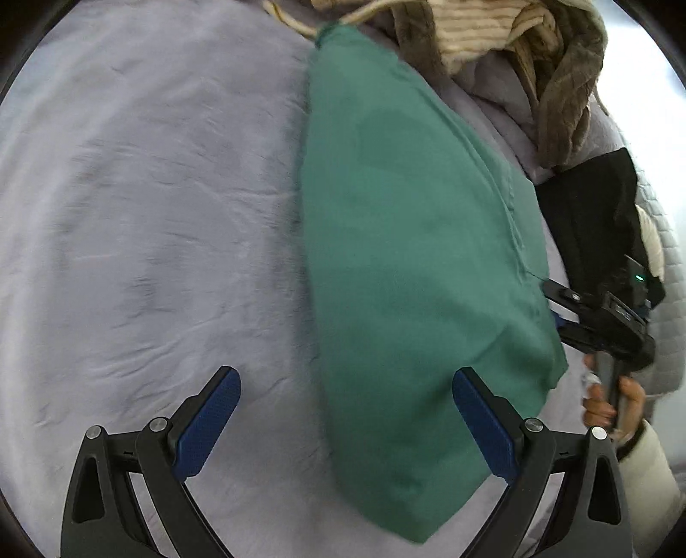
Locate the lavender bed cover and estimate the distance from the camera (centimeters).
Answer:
(150, 214), 8.7 centimeters

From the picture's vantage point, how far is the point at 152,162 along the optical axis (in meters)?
0.088

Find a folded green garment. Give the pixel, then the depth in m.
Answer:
(407, 257), 0.122 m

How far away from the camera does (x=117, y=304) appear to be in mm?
75

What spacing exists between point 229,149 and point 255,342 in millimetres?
92

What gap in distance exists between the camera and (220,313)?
9.8cm

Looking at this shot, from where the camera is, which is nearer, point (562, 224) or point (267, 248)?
point (267, 248)

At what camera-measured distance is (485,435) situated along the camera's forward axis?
73mm

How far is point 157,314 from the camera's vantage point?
84 mm

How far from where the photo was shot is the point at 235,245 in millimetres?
105

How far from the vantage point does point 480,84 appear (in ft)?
0.932

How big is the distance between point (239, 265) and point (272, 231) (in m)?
0.022

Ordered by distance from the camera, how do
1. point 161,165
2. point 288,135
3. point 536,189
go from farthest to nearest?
point 536,189, point 288,135, point 161,165

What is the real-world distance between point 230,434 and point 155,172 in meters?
0.120

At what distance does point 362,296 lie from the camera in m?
0.117

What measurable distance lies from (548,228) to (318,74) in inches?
18.57

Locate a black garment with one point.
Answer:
(600, 214)

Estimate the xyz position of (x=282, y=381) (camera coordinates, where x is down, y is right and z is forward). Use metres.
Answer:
(0.041, -0.026, 0.108)

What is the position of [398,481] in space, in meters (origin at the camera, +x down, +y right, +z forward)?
(0.099, 0.029, 0.107)

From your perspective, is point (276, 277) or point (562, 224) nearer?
point (276, 277)
